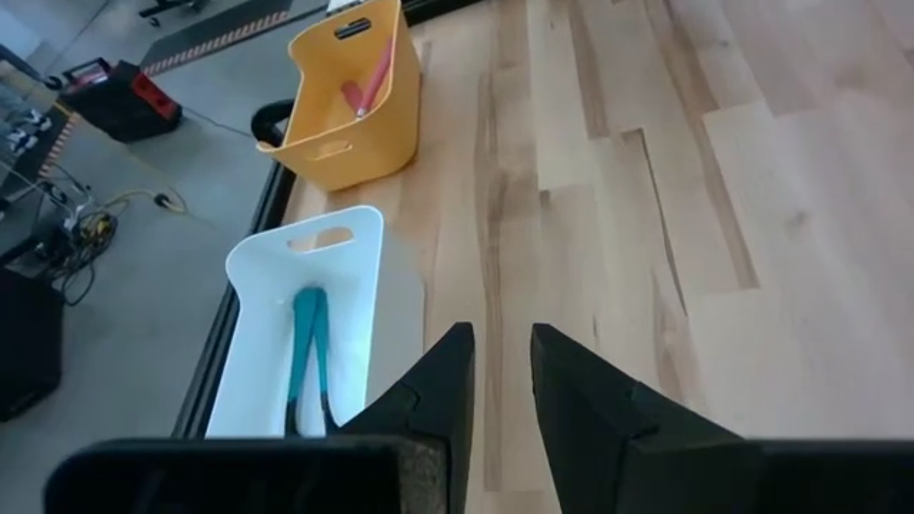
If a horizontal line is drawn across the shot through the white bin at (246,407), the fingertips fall above it.
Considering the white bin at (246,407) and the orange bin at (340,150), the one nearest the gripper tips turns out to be the white bin.
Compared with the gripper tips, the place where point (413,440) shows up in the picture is lower.
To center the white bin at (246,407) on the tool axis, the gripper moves 16.6 cm to the left and 15.7 cm down.
